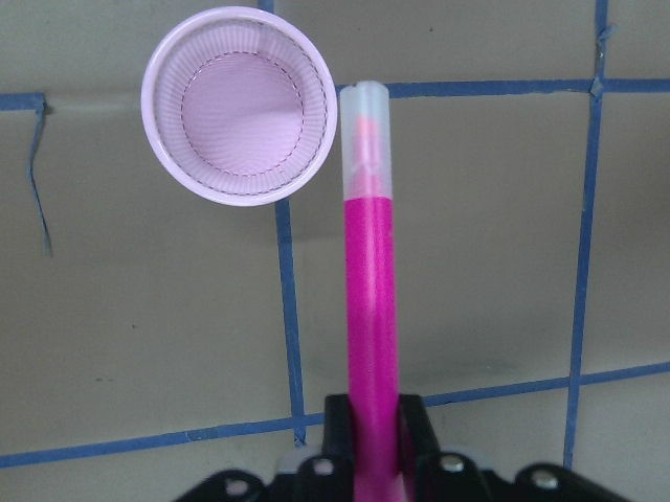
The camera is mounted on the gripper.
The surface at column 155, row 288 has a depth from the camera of 34 centimeters.
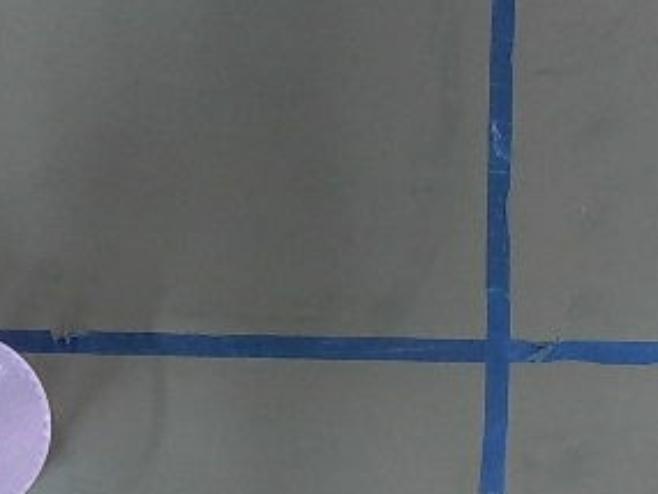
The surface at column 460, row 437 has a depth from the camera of 45 centimeters.
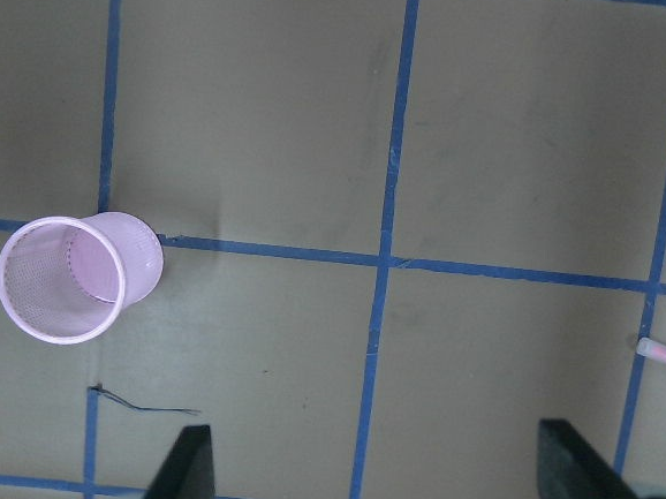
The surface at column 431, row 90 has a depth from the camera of 44 centimeters.
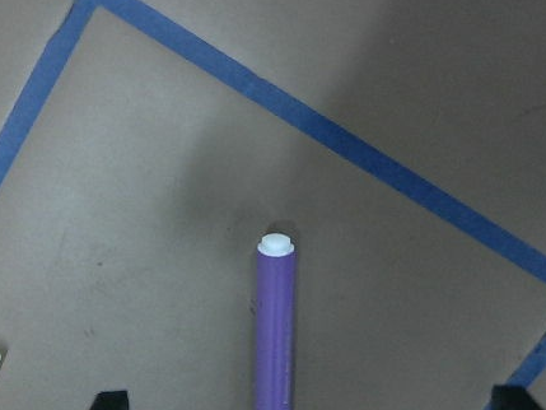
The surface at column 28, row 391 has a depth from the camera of 25 centimeters.
